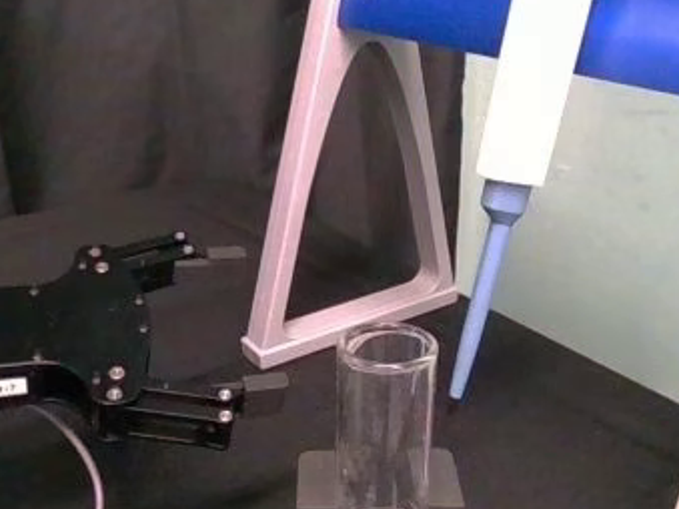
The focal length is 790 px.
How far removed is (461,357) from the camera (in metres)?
0.35

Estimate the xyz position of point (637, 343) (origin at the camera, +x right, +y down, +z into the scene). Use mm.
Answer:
(329, 98, 884)

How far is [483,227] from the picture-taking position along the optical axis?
953mm

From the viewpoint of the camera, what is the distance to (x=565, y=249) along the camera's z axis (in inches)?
36.13

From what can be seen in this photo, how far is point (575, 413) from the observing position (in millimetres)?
462

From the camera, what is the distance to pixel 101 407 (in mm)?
294

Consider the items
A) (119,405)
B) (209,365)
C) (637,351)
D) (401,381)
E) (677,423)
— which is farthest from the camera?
(637,351)

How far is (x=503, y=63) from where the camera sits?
30.7 centimetres

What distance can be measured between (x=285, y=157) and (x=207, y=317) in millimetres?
144

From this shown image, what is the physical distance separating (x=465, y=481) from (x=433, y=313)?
187 millimetres

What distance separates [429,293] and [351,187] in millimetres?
375

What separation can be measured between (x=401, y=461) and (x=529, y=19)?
0.21 meters

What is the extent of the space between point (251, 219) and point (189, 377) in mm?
236

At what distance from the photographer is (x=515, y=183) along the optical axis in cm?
31.5

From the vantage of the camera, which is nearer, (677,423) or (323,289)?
(677,423)

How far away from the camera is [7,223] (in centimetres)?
68.5

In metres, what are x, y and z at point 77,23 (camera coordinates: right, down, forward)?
(-0.233, -0.206, 0.687)

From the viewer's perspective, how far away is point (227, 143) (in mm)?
802

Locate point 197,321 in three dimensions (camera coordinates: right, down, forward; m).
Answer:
(-0.099, 0.046, 0.547)

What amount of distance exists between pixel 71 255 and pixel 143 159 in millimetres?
170

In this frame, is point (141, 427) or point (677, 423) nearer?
point (141, 427)

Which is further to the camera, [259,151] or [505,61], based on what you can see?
[259,151]

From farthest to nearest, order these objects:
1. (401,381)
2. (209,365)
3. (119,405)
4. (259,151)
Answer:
(259,151) > (209,365) > (119,405) > (401,381)
